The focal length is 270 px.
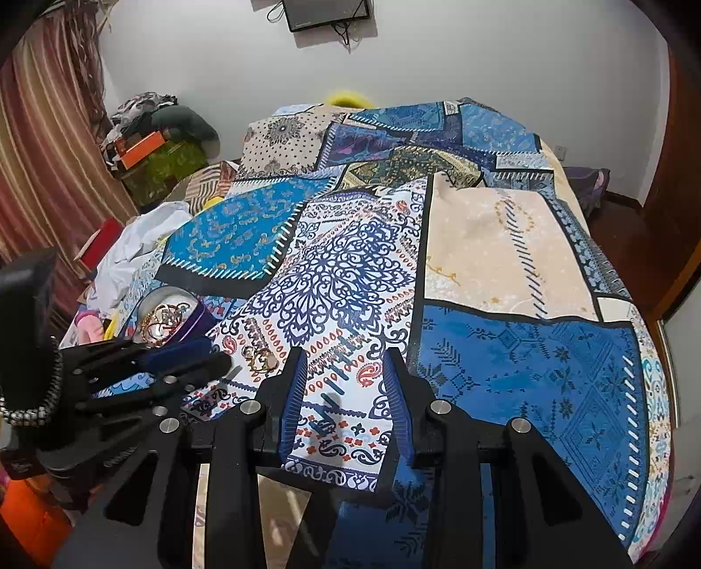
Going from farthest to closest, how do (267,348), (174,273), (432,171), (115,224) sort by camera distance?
1. (115,224)
2. (432,171)
3. (174,273)
4. (267,348)

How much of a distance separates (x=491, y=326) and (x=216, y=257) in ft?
1.058

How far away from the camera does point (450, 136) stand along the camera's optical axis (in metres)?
0.552

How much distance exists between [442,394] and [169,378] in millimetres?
157

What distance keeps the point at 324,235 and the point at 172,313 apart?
182 millimetres

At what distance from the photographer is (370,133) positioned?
1.956 feet

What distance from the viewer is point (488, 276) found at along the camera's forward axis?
207 millimetres

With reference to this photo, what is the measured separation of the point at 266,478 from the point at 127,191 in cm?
199.0

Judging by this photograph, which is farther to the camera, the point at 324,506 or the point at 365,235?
the point at 365,235

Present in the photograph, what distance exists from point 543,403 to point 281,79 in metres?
1.635

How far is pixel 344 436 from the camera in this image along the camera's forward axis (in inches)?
4.95

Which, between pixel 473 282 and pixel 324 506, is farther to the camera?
pixel 473 282

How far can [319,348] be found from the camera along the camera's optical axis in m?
0.174

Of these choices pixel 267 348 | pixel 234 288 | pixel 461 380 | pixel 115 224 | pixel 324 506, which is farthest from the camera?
pixel 115 224

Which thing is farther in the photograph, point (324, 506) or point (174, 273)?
point (174, 273)

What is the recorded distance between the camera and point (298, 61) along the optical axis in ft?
3.446

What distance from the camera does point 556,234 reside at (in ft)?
0.766

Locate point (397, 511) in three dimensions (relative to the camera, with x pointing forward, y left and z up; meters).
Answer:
(0.085, -0.021, -0.096)

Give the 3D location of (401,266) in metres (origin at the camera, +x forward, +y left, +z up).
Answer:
(0.219, -0.041, 0.015)

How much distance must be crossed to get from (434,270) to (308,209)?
18.8 centimetres

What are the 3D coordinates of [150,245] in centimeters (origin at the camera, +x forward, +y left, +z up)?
(66.2, 60.6, 12.3)

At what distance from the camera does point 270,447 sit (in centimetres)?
6.2

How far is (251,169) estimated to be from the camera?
0.597 metres
